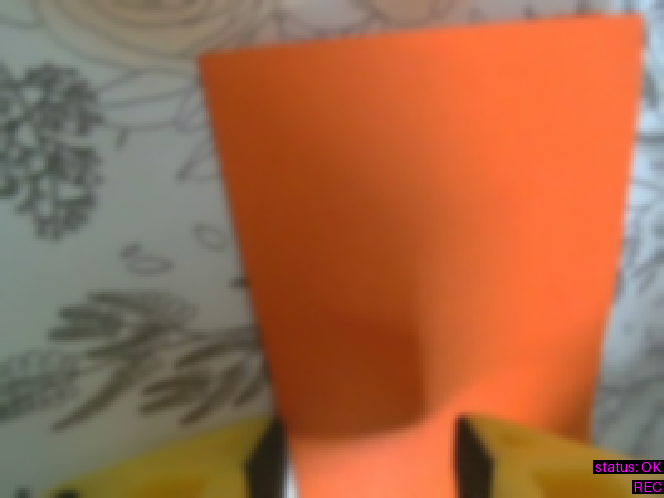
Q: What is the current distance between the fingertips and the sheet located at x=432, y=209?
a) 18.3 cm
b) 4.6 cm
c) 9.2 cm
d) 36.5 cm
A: b
